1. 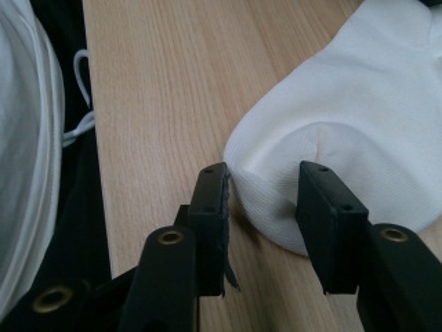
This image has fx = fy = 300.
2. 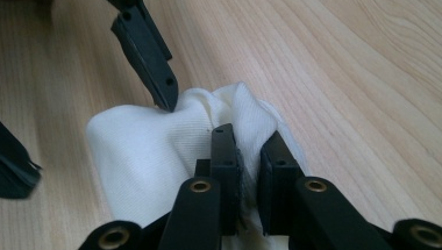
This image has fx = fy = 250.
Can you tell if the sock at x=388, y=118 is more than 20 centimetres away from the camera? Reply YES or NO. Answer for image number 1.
NO.

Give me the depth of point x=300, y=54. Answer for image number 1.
14.0 centimetres.

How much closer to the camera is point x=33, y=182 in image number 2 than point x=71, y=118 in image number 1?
11.9 centimetres.

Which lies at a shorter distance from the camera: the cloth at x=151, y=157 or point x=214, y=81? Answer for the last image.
The cloth at x=151, y=157.

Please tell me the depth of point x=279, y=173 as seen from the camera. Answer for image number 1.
9.8 centimetres.

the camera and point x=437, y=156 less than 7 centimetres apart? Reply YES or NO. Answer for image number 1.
NO.

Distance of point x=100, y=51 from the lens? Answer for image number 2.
14.5 centimetres.

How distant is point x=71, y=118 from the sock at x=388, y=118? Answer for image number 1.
19.0 centimetres.

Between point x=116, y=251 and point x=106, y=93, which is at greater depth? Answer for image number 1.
Point x=106, y=93.

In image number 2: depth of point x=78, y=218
10.8 centimetres.

